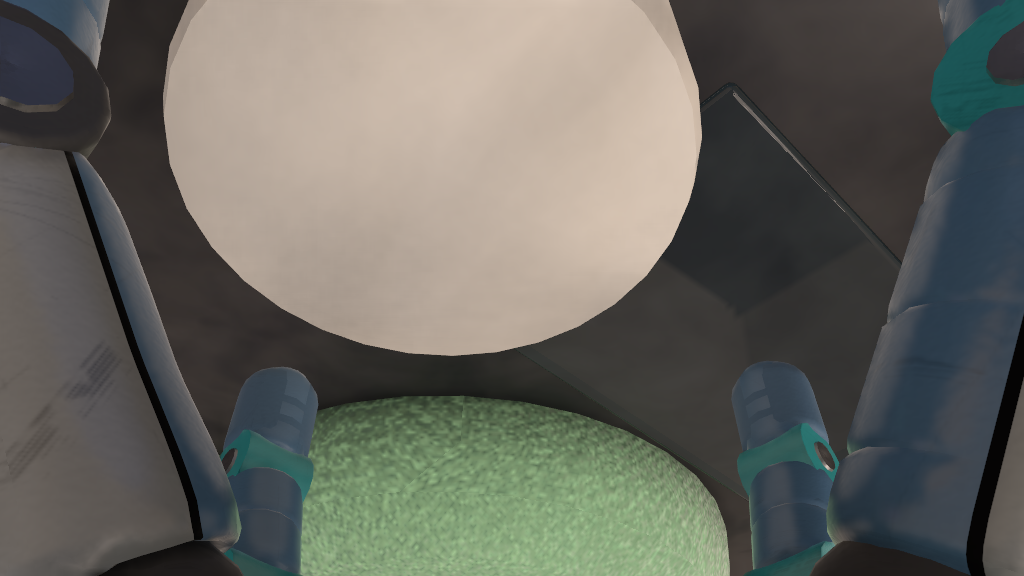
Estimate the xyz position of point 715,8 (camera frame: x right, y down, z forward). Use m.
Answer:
(0.057, -0.079, 0.221)

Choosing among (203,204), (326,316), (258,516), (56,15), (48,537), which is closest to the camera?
(48,537)

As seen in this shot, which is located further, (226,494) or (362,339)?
(362,339)

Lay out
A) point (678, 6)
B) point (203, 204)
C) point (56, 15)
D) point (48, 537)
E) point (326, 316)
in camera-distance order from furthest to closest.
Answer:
point (678, 6)
point (326, 316)
point (203, 204)
point (56, 15)
point (48, 537)

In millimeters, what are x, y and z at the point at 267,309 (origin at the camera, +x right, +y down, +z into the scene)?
(-95, 8, 304)

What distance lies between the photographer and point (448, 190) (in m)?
0.142

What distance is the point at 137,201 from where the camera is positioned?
26.8 centimetres

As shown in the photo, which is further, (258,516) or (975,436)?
(258,516)

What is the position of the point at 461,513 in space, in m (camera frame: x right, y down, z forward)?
(-0.021, 0.092, 0.321)

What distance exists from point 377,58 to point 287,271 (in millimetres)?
53

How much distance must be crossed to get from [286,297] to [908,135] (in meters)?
0.200

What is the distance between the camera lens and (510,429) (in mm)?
333

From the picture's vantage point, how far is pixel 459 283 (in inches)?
6.20

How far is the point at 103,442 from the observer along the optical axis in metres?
0.047

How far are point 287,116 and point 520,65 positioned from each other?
4.0 cm

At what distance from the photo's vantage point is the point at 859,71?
0.769 feet

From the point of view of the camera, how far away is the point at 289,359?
1.064ft

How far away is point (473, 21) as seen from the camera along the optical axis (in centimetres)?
12.1

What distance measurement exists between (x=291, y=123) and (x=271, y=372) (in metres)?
0.051

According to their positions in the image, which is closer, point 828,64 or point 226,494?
point 226,494

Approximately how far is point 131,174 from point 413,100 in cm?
17.2

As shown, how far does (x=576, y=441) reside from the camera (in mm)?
339
